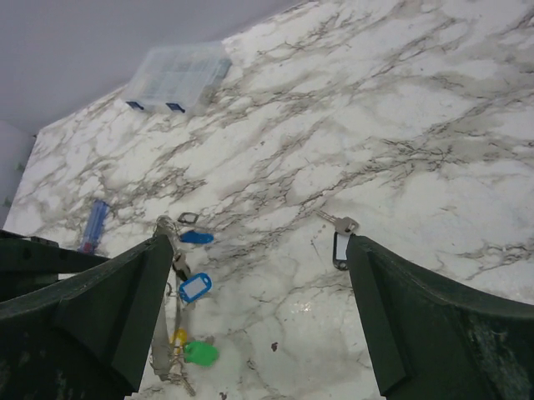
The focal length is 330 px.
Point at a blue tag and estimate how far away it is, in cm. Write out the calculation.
Position in the image: (197, 285)
Opposite edges: (180, 297), (208, 278)
Size in the image = sqrt((208 - 180)^2 + (297 - 278)^2) = 34 px
Actual size: about 3.6 cm
Depth = focal length * actual size / size in the image = 330 * 3.6 / 34 = 34.9 cm
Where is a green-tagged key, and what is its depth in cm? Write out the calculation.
Position in the image: (198, 353)
Opposite edges: (185, 348), (217, 357)
Size in the image = sqrt((217 - 185)^2 + (357 - 348)^2) = 33 px
Actual size: about 3.8 cm
Depth = focal length * actual size / size in the image = 330 * 3.8 / 33 = 38.0 cm
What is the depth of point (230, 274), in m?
0.414
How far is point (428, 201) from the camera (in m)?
0.346
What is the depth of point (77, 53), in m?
0.677
